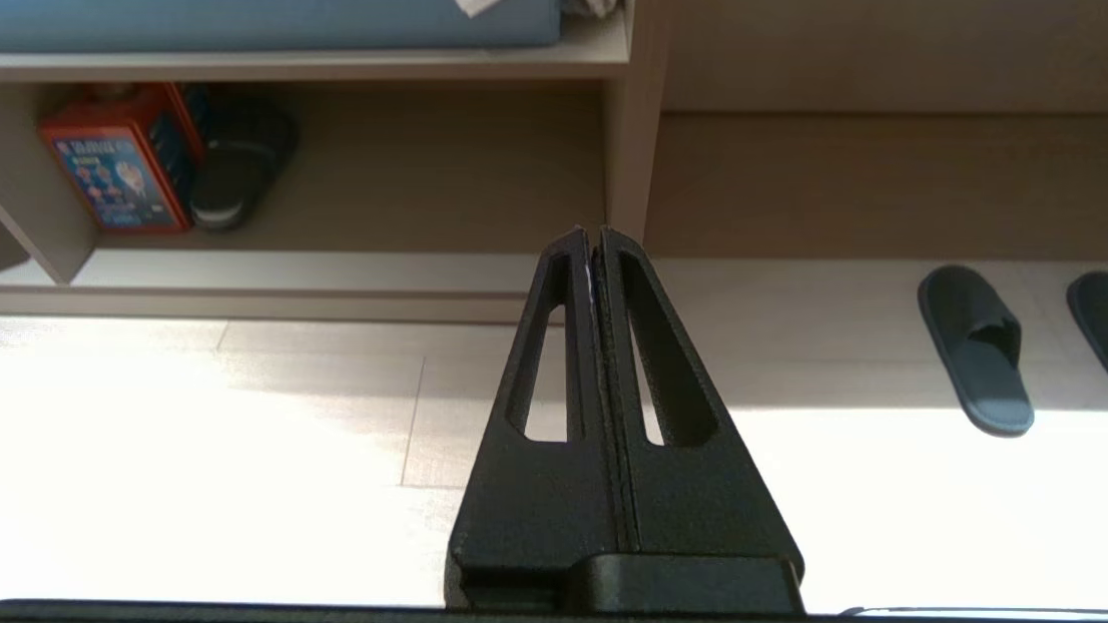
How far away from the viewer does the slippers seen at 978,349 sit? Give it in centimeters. 89.0 centimeters
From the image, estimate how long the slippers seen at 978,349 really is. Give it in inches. 10.5 inches
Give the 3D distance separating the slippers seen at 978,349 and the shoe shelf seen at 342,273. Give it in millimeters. 893 millimeters
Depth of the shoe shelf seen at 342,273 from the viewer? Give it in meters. 0.946 meters
